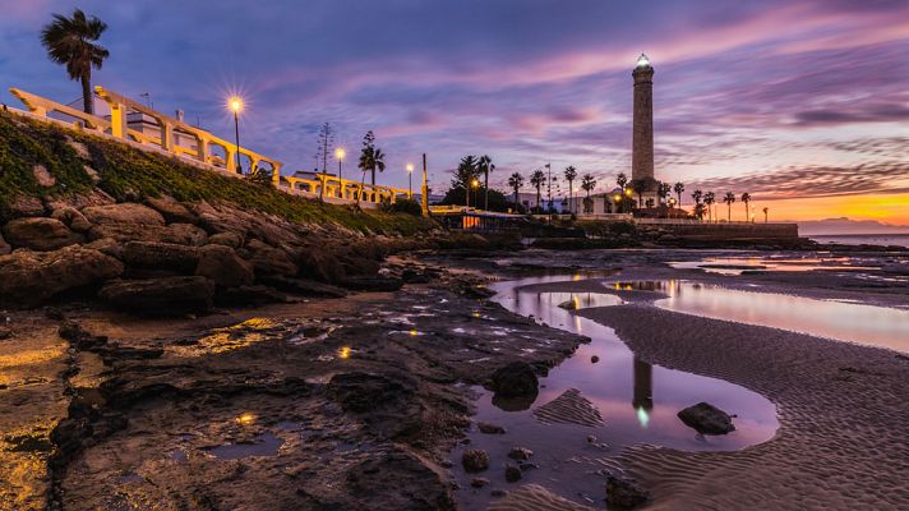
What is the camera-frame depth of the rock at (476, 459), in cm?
515.2
